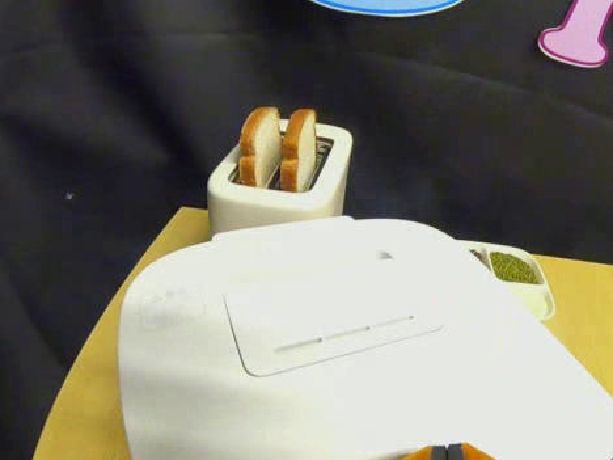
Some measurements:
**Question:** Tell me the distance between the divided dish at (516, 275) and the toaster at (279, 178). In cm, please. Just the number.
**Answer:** 35.3

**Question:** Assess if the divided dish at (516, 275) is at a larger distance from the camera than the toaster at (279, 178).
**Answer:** Yes

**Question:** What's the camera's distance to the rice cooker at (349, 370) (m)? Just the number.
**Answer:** 0.174

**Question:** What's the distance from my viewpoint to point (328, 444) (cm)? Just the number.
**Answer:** 14.2

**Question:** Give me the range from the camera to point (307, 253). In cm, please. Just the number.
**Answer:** 24.9

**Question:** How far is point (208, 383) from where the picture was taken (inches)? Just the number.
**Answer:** 6.6

